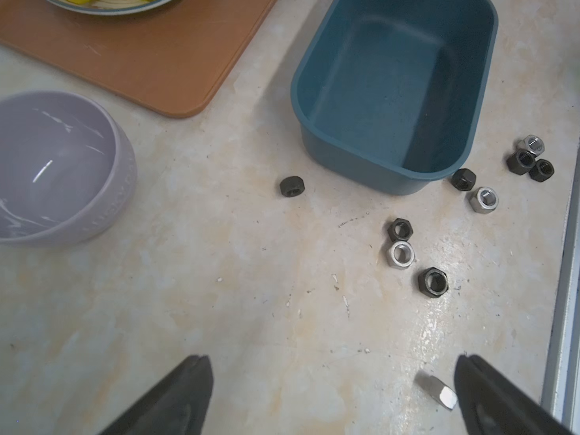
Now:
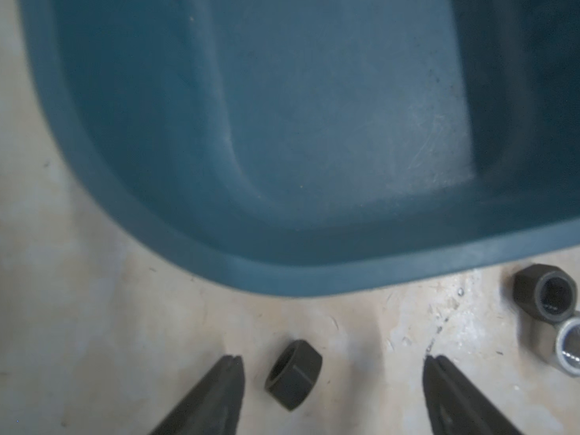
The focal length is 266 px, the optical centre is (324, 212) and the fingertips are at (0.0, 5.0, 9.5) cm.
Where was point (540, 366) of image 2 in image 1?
[386, 265]
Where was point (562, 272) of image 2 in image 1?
[409, 223]
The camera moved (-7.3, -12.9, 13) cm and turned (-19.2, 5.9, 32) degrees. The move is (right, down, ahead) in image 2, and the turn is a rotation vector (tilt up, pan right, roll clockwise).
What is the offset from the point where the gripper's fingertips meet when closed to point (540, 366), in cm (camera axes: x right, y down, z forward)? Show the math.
In image 1: (386, 265)
Lens distortion: small
Corrected for the turn = (386, 265) rotated by (19.2, -5.9, -32) degrees = (353, 146)
Disparity in y = 146 - 366 = -220 px
Pixels from centre = 146 - 212 = -66 px
Depth = (focal length * move down - pixels from centre * move ahead) / disparity = (266 * (-12.9) - (-66) * 13) / (-220) = (-3431.4 - (-858)) / (-220) = -2573.4 / (-220) = 11.7 cm
Right of the camera: about 9.5 cm
Down from the camera: about 6.3 cm
From the fingertips = (right, down, depth) - fingertips = (9.5, 6.3, 11.7) - (0.0, 5.0, 9.5) = (9.5, 1.3, 2.2) cm
Between the fingers? no
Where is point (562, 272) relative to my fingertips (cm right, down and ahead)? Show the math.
In image 1: (409, 223)
Lens distortion: small
Corrected for the turn = (409, 223) rotated by (19.2, -5.9, -32) degrees = (353, 95)
Disparity in x = 353 - 562 = -209 px
Pixels from centre = 353 - 324 = 29 px
Depth = (focal length * move right - pixels from centre * move ahead) / disparity = (266 * (-7.3) - 29 * 13) / (-209) = (-1941.8 - 377) / (-209) = -2318.8 / (-209) = 11.1 cm
Right of the camera: about 9.9 cm
Down from the camera: about 2.3 cm
From the fingertips = (right, down, depth) - fingertips = (9.9, 2.3, 11.1) - (0.0, 5.0, 9.5) = (9.9, -2.7, 1.6) cm
Between the fingers? no
